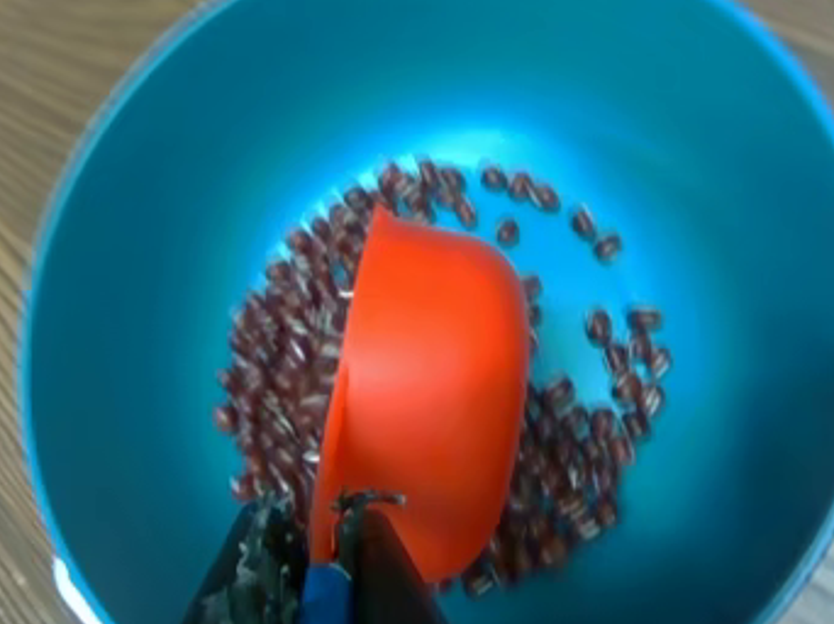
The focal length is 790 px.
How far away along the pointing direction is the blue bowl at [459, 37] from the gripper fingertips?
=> 13.3 centimeters
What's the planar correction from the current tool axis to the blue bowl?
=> 3.0 centimeters to the right and 3.9 centimeters up
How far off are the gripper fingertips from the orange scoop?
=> 3.5 centimeters
